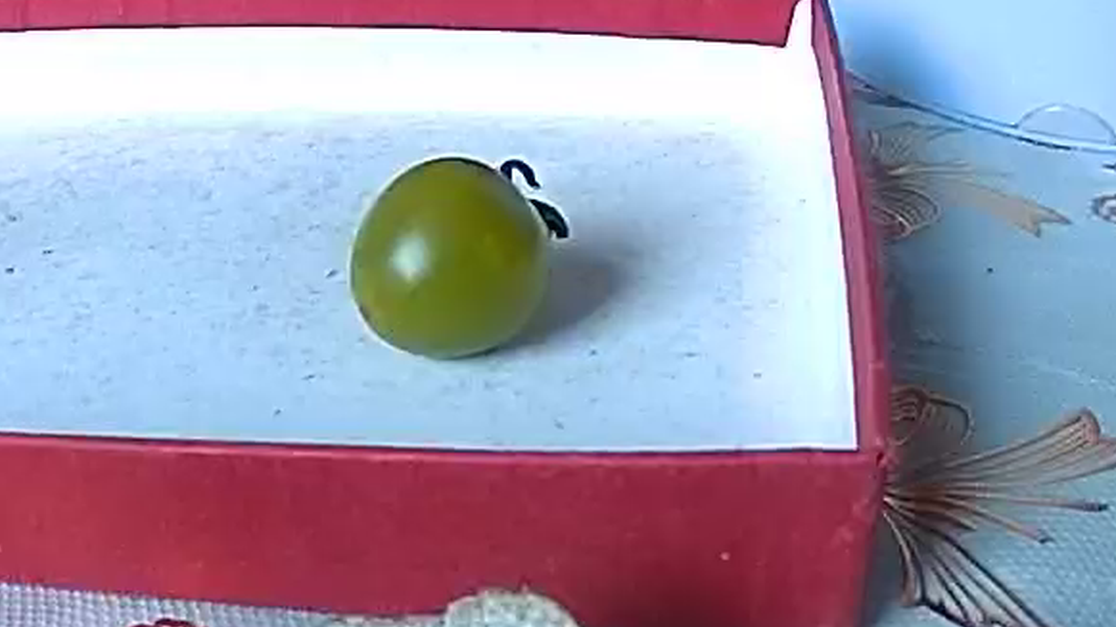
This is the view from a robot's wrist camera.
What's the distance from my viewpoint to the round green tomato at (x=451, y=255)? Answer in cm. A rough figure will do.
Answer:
I'd say 23 centimetres.
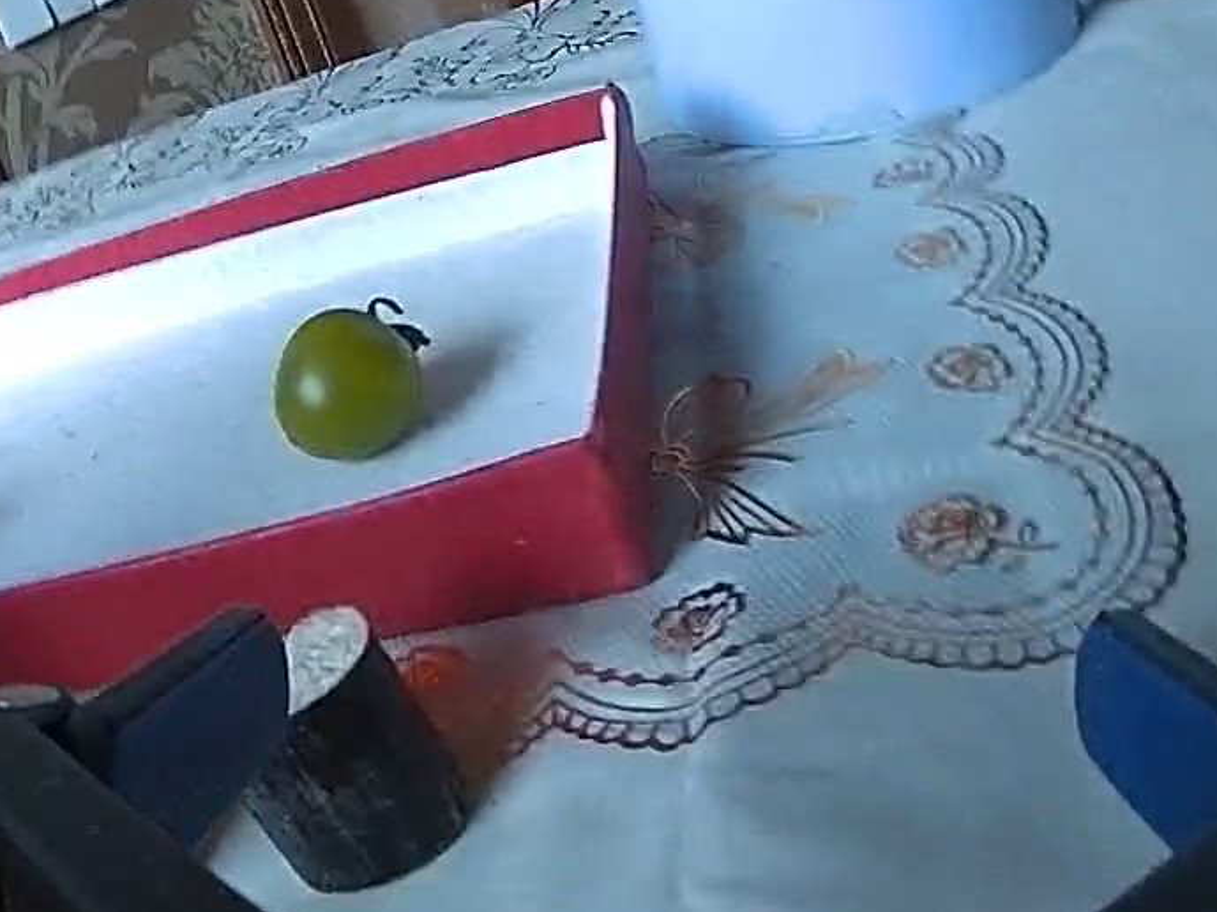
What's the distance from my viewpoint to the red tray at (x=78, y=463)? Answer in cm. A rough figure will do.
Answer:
I'd say 34 centimetres.
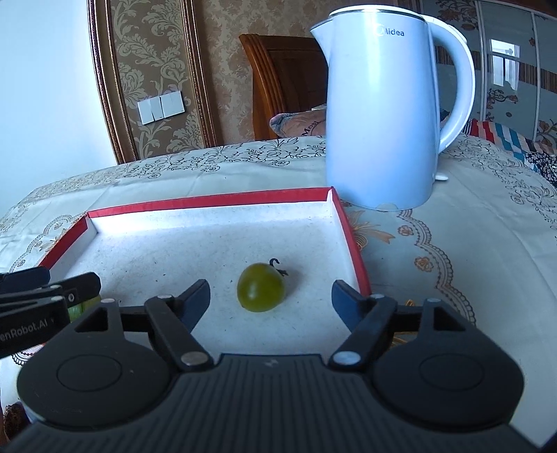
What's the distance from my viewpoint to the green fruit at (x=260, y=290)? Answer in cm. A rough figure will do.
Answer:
I'd say 17 centimetres.
